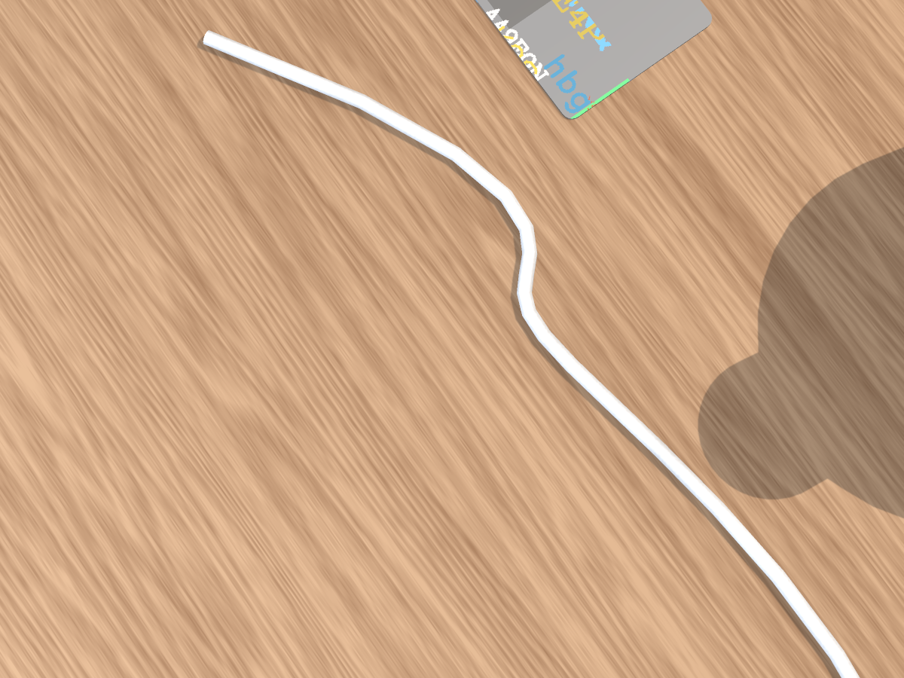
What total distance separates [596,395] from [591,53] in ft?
0.333

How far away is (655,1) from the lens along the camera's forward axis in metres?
0.402

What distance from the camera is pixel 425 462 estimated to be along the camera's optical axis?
1.250 feet

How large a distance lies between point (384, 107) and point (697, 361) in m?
0.116

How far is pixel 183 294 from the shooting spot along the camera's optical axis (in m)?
0.388

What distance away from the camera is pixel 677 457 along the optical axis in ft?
1.241

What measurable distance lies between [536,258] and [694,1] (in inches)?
3.60

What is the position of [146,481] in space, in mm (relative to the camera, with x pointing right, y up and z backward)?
(-86, -40, -380)

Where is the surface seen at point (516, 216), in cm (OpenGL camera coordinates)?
(1.8, 3.5, -38.8)

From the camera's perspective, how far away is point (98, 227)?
391mm

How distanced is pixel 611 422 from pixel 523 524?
0.038 metres

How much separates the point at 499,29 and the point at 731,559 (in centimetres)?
16.7

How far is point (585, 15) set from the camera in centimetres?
40.1

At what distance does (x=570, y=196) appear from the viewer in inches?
15.48

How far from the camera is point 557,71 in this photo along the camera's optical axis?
0.398 metres

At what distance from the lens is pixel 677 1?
0.402m

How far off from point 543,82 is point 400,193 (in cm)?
5.3

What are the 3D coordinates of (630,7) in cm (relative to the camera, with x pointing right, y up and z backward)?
(5.3, 9.8, -40.1)
